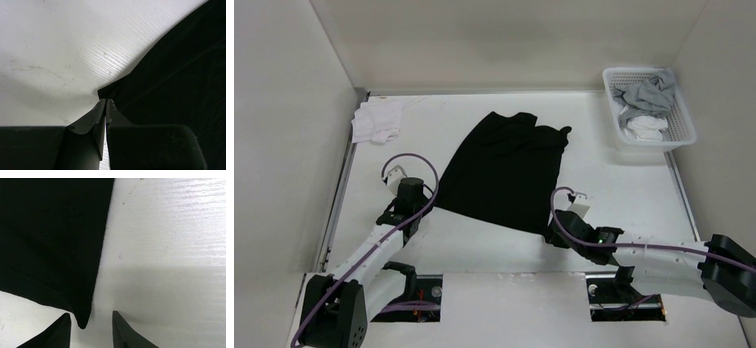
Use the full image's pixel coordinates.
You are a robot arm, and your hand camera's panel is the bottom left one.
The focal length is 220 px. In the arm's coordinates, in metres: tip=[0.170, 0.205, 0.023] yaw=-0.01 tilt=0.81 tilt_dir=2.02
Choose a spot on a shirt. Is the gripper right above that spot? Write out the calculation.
Shirt: at (13, 219)
Going straight down, the gripper lands at: (97, 312)
Offset right in the picture ≈ -0.070 m
Offset up in the picture ≈ 0.069 m
Picture right, in the arm's axes = (cos(yaw), sin(yaw)) = (cos(-0.01), sin(-0.01)) = (1.000, -0.010)
Picture up, in the arm's axes = (-sin(yaw), cos(yaw)) = (0.010, 1.000)
Move = offset right × picture right + offset up × picture up = -0.070 × (1.000, -0.010) + 0.069 × (0.010, 1.000) = (-0.069, 0.070) m
New position = tip + move = (0.170, 0.205) + (-0.069, 0.070) = (0.101, 0.275) m
Distance to move = √((-0.069)² + 0.070²) = 0.098 m
Lined up (within 0.02 m)? 0.098 ≥ 0.02, so no
